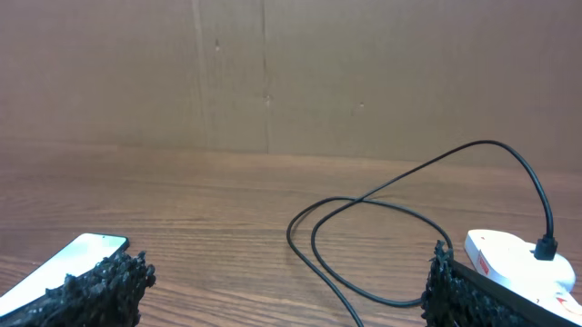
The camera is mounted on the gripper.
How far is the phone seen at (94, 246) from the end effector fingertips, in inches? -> Around 15.0 inches, I'd say.
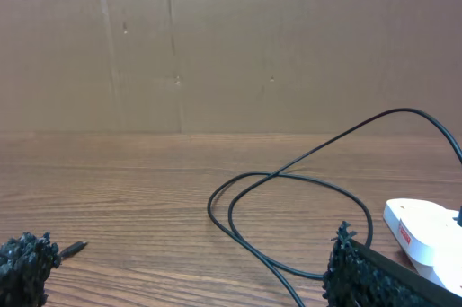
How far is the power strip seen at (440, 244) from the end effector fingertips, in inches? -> Around 10.9 inches, I'd say.
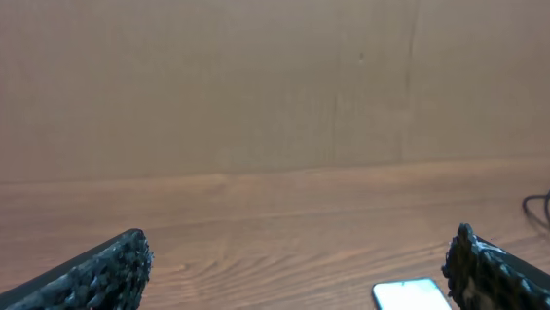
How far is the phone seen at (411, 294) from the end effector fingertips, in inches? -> Around 12.4 inches, I'd say.
